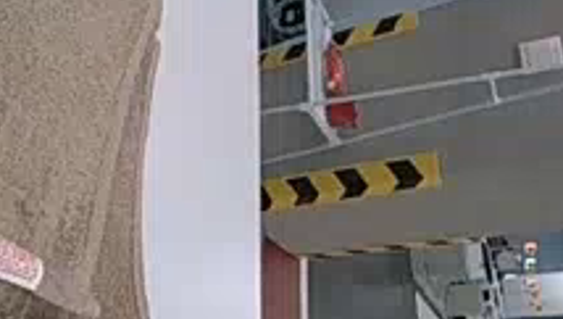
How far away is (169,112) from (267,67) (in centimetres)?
220.3

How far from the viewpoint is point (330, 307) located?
3414 millimetres

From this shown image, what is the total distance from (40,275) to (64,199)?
1.54 inches

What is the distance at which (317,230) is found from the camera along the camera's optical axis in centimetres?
256.8

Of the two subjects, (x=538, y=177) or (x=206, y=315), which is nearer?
(x=206, y=315)

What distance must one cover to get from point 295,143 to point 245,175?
72.42 inches

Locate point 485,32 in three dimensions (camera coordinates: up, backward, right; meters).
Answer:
(0.440, -2.235, 0.706)

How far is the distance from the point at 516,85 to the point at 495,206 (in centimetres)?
50.2

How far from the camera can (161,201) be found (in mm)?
336

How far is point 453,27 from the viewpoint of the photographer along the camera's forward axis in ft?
7.535

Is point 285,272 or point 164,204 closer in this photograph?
point 164,204

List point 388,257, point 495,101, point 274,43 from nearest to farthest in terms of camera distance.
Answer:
1. point 495,101
2. point 274,43
3. point 388,257

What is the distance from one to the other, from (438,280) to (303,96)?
5.021 m

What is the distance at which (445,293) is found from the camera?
7.568m

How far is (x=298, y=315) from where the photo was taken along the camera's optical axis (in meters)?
2.883

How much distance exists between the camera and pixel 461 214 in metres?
2.428

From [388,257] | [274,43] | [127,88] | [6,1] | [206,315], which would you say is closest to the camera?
[6,1]

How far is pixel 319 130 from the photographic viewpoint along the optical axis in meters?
2.285

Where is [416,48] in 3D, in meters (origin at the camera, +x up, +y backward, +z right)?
(0.407, -2.313, 0.491)

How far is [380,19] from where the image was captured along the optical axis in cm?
243.9

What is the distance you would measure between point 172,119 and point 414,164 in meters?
1.833

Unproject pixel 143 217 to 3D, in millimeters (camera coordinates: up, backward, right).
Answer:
(-32, -312, -78)

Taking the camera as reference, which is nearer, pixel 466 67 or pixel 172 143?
pixel 172 143
